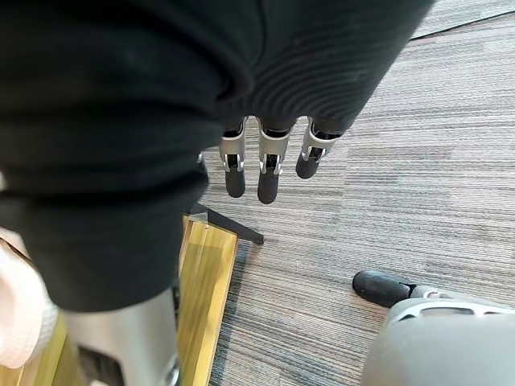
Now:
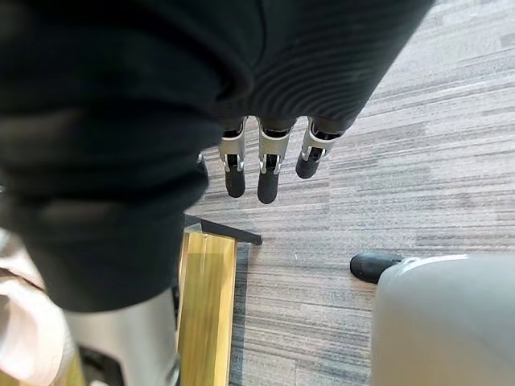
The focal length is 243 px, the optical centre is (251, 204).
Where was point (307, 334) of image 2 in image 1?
[297, 345]
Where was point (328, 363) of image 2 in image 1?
[315, 378]
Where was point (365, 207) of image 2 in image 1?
[377, 224]
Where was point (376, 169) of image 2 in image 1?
[394, 186]
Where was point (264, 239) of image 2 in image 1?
[266, 239]
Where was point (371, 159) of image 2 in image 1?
[390, 175]
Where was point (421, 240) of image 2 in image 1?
[431, 265]
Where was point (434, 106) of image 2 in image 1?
[463, 131]
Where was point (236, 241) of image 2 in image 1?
[238, 237]
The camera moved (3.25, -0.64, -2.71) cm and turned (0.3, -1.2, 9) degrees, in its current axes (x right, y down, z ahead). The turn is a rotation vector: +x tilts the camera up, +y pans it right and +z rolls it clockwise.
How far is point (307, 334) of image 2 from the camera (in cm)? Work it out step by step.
Match in image 1: (297, 345)
Lens distortion: small
Corrected for the turn = (297, 345) rotated by (-0.3, 1.2, -9) degrees = (324, 338)
Disparity in x = 324 - 307 = 17 px
Pixels from centre = 324 - 251 = 73 px
Depth = (focal length * move right - pixels from centre * move ahead) / disparity = (243 * 3.25 - 73 * (-2.71)) / 17 = (789.75 - (-197.83)) / 17 = 987.58 / 17 = 58.1 cm
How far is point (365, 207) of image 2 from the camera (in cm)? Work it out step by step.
Match in image 1: (377, 224)
Lens distortion: small
Corrected for the turn = (377, 224) rotated by (-0.3, 1.2, -9) degrees = (385, 205)
Disparity in x = 385 - 365 = 20 px
Pixels from centre = 385 - 251 = 134 px
Depth = (focal length * move right - pixels from centre * move ahead) / disparity = (243 * 3.25 - 134 * (-2.71)) / 20 = (789.75 - (-363.14)) / 20 = 1152.89 / 20 = 57.6 cm
